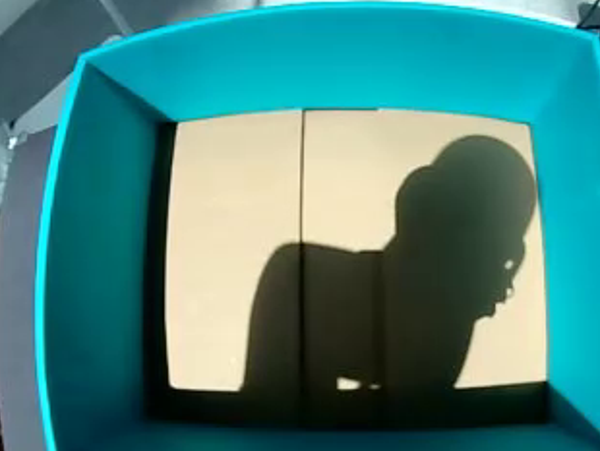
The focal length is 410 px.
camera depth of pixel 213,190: 37 cm
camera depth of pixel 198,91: 34 cm
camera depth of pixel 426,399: 30 cm
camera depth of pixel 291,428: 31 cm
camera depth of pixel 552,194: 30 cm
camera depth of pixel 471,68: 28 cm
